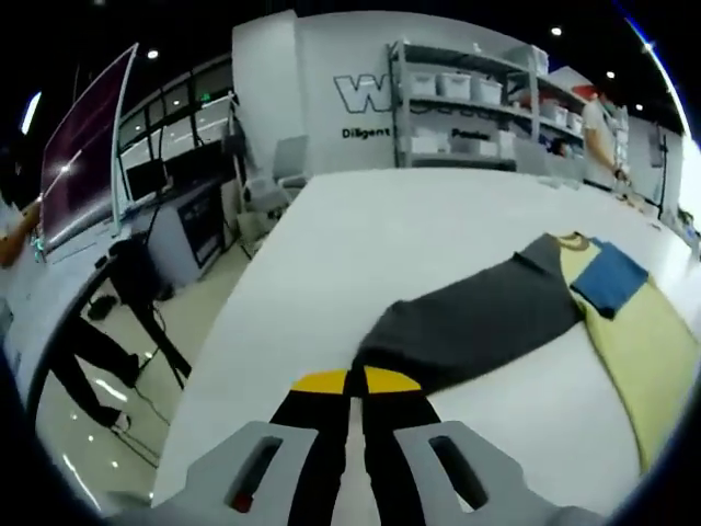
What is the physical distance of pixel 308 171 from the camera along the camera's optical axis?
2.429 meters

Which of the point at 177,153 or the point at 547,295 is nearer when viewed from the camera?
the point at 547,295

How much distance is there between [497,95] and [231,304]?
260.2 cm

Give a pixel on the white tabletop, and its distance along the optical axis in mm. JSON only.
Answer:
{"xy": [362, 236], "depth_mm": 387}

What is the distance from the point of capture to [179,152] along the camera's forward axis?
7.894 feet

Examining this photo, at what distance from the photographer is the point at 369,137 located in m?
2.302

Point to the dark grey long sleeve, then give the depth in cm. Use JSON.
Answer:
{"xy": [471, 318], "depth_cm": 20.0}

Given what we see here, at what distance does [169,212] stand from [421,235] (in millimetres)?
1767

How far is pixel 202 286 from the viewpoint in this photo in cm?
163.8

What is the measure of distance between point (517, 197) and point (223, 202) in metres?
2.220

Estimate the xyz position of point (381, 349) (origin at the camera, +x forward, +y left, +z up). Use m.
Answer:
(0.181, -0.022, -0.071)

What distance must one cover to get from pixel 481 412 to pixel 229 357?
0.224m

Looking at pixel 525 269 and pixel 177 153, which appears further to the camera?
pixel 177 153

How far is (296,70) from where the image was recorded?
1.659 m

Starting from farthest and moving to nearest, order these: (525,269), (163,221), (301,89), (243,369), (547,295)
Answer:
(301,89) > (163,221) > (525,269) > (547,295) > (243,369)

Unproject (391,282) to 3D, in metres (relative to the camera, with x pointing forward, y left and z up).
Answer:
(0.274, -0.043, -0.023)

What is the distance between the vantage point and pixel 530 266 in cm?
25.8

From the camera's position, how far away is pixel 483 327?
188 millimetres

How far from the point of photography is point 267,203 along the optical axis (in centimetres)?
190.4
